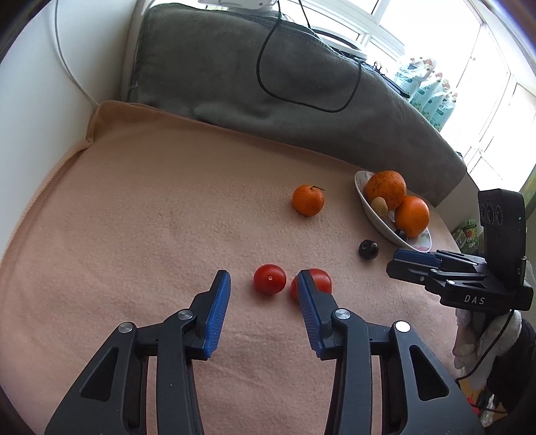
Operator: If the tangerine @ (x=412, y=215) and the red cherry tomato @ (x=268, y=278) were slid sideways until both sat on one line of sight from the camera, which would block the view of the other, the red cherry tomato @ (x=268, y=278) or the tangerine @ (x=412, y=215)?
Robot: the red cherry tomato
Operator: If the gripper were directly over the tangerine @ (x=412, y=215) but should be over the red cherry tomato @ (x=268, y=278), which way should it shift to correct the error, right or left?
Robot: left
Operator: If a depth image from this camera shows near things brighter, would the tangerine @ (x=412, y=215) appear brighter than the red cherry tomato @ (x=268, y=278)?
Robot: no
Operator: If the arm carries something sideways from the tangerine @ (x=412, y=215) to the red cherry tomato @ (x=268, y=278), which direction does it move across the picture, left or right?
Robot: left
Operator: Which would be more likely to stick out past the edges of a small coaster if placed on it, the red cherry tomato @ (x=268, y=278) or the tangerine @ (x=412, y=215)?
Robot: the tangerine
Operator: In a smallest-to-largest lineup, would putting the red cherry tomato @ (x=268, y=278) before the tangerine @ (x=412, y=215) be a mistake?
Robot: no
